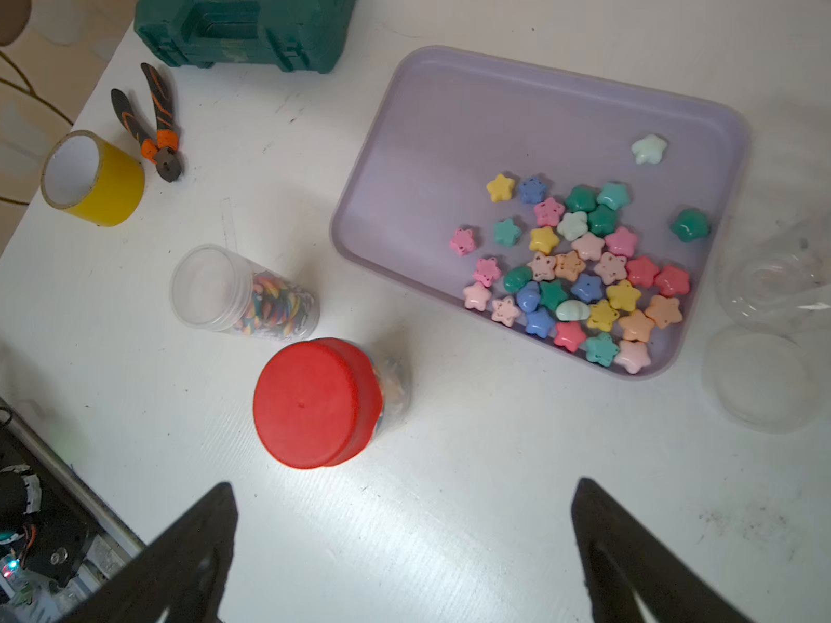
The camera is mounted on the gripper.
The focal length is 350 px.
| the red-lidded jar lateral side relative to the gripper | left |
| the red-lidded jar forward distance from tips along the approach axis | 0.088 m |
